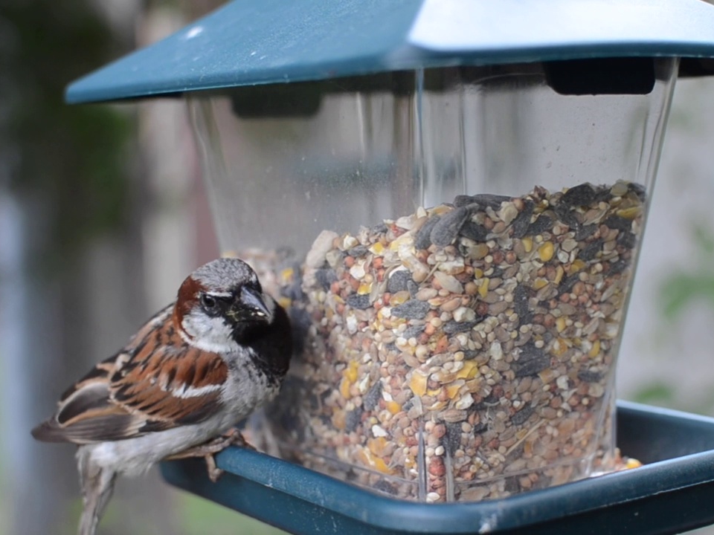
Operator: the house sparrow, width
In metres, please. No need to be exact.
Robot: approximately 0.06 m
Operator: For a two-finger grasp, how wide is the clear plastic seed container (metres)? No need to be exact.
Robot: approximately 0.15 m
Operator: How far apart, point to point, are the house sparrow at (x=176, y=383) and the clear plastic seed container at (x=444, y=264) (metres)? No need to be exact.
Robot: approximately 0.14 m
